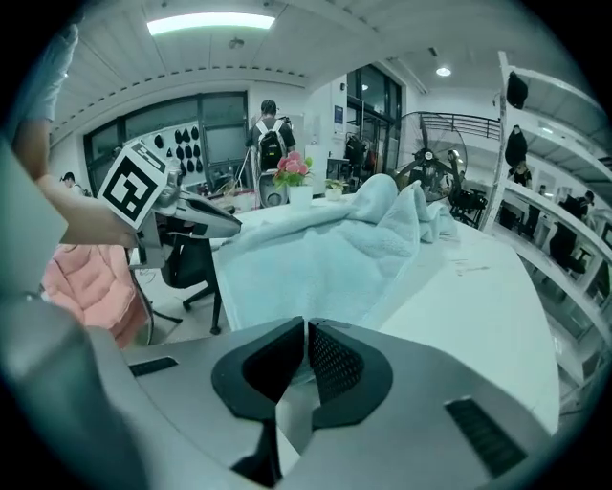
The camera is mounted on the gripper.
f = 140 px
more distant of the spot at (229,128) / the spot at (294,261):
the spot at (229,128)
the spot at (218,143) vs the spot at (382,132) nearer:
the spot at (218,143)
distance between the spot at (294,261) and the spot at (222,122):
349 centimetres
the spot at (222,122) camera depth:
206 centimetres
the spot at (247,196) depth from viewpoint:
254 centimetres
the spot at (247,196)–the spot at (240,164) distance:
75 centimetres
